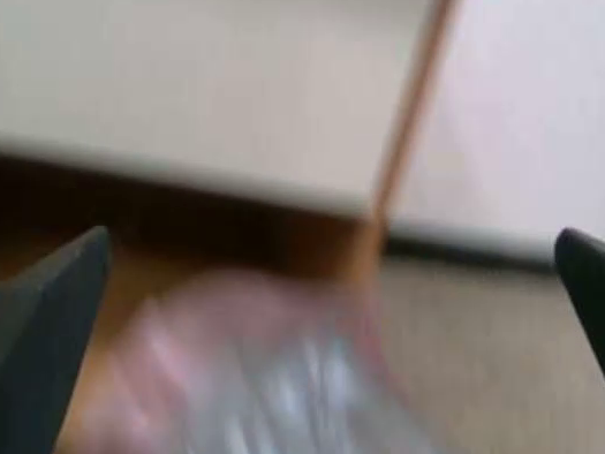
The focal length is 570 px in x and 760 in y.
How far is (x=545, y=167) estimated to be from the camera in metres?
0.861

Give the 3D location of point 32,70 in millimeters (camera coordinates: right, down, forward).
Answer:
(-151, -66, 309)

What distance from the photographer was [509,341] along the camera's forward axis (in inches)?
32.32

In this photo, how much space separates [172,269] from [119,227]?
0.244ft

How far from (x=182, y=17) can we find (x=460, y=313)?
622 millimetres

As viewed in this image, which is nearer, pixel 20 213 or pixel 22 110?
pixel 22 110

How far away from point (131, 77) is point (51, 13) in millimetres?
49

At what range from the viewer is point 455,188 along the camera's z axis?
2.769 feet

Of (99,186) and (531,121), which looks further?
(531,121)

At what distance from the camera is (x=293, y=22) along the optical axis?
1.070 feet

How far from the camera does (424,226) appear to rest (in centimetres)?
87.0

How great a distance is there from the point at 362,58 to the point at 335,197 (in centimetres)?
7.9

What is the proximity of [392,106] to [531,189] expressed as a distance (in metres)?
0.588

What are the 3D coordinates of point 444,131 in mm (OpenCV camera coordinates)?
(197, -100, 792)

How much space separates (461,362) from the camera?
2.510 ft

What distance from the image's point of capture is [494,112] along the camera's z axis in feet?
2.604

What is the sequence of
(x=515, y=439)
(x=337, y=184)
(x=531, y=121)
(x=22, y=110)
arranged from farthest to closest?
(x=531, y=121) → (x=515, y=439) → (x=337, y=184) → (x=22, y=110)

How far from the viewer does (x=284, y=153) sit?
36.7 cm

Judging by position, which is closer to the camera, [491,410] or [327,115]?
[327,115]

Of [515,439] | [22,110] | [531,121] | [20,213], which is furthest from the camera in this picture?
[531,121]

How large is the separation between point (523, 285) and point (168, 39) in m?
0.750

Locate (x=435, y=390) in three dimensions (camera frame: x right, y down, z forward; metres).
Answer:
(0.169, 0.155, 0.722)

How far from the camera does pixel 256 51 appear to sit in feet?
1.084
